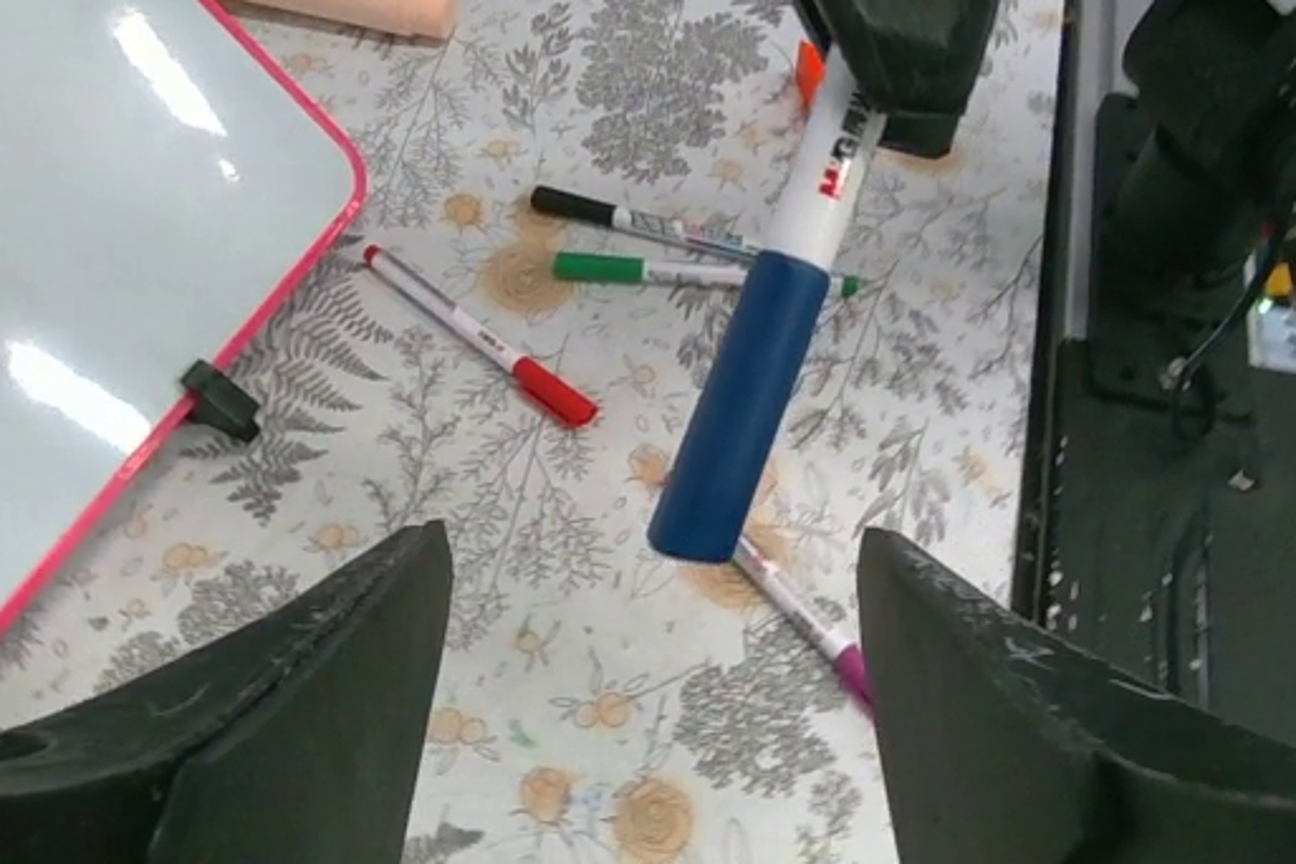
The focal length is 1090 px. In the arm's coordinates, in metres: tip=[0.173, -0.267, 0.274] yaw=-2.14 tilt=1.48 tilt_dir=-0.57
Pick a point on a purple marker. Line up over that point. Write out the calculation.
Purple marker: at (834, 645)
Going straight down, the gripper lands at: (648, 555)
Error right in the image ≈ 0.069 m
Error up in the image ≈ 0.095 m, after correcting for the viewing angle (in raw pixels, the point is below the landing spot)
Image right, in the arm's axes = (cos(yaw), sin(yaw)) = (cos(-2.14), sin(-2.14)) = (-0.539, -0.842)
Image up, in the arm's axes = (-sin(yaw), cos(yaw)) = (0.842, -0.539)
Move = error right × image right + error up × image up = 0.069 × (-0.539, -0.842) + 0.095 × (0.842, -0.539) = (0.043, -0.109) m
Goal = tip + move = (0.173, -0.267) + (0.043, -0.109) = (0.216, -0.376) m
Length of the move = √(0.043² + (-0.109)²) = 0.117 m
Already lined up (within 0.02 m)? 0.117 ≥ 0.02, so no
